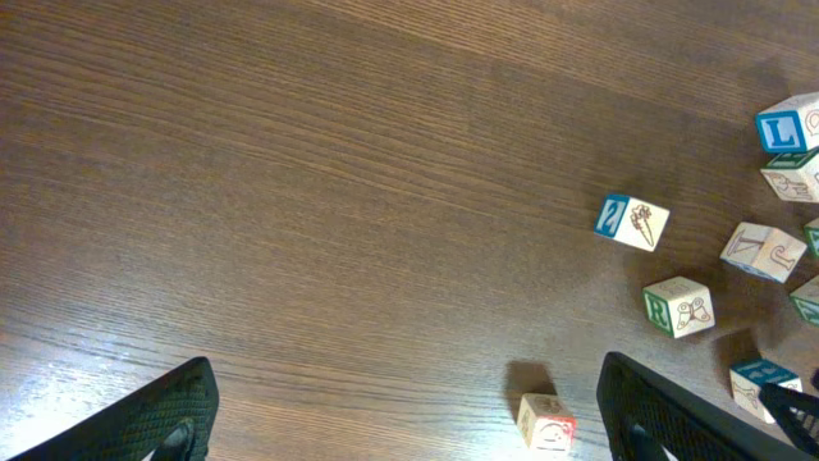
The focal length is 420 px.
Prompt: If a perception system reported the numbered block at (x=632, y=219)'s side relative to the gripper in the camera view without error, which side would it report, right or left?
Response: Right.

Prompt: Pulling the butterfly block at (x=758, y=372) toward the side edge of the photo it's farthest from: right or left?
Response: Left.

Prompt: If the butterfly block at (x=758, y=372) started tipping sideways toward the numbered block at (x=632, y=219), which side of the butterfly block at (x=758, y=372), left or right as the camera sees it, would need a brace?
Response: Left.

